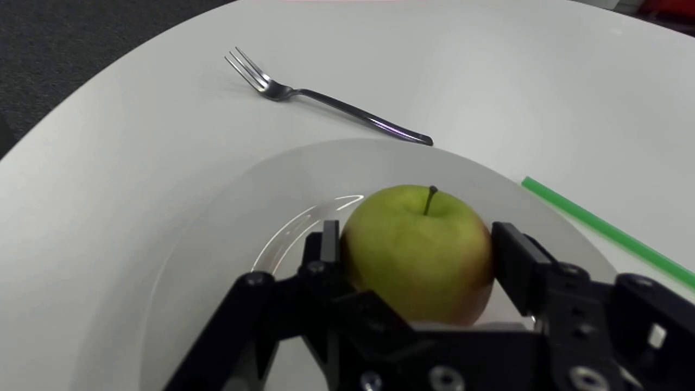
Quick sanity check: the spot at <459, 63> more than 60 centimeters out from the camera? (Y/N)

N

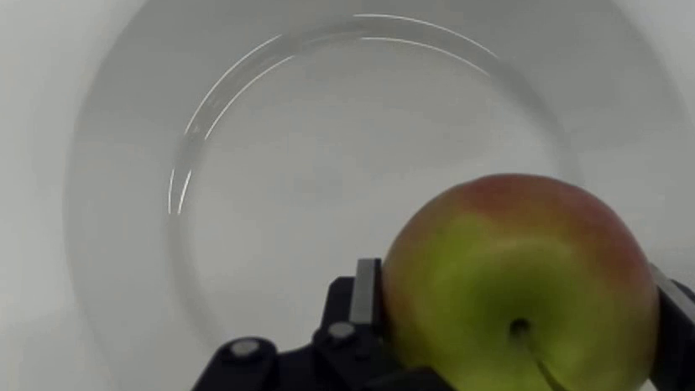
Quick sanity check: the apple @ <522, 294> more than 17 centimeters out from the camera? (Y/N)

N

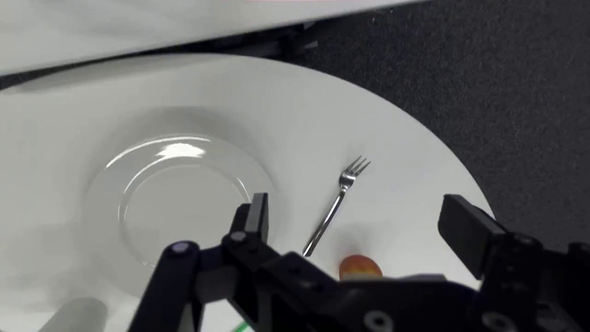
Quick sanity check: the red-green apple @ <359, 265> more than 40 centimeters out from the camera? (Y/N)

Y

